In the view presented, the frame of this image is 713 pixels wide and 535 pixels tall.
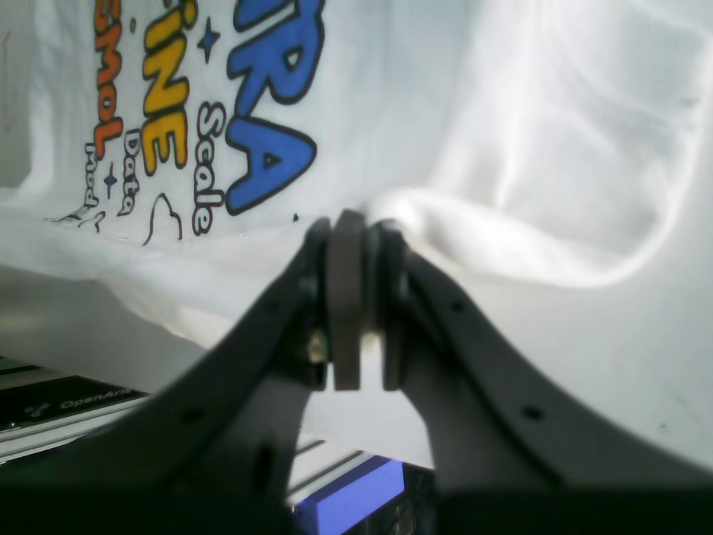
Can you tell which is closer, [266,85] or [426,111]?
[426,111]

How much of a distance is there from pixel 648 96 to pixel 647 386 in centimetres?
8.7

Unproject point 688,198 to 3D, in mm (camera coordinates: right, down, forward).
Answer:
(95, -20, 113)

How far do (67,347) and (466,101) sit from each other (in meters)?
0.51

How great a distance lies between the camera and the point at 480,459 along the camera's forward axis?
65 mm

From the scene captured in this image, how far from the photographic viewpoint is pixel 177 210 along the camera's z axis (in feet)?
0.97

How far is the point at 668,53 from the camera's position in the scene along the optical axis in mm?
116

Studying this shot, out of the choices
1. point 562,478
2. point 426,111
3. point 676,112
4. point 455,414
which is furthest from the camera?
point 426,111

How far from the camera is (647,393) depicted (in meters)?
0.12

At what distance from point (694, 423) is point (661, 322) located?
0.096 ft

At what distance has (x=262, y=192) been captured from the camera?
23.6 cm

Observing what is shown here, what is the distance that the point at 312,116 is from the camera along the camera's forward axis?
21.1cm

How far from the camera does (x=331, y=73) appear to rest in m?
0.20

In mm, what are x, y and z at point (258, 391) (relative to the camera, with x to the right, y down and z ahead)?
(-16, 20, 66)

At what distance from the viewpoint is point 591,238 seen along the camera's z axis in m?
0.13

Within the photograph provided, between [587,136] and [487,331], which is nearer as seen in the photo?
[487,331]

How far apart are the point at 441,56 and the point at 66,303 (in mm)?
495
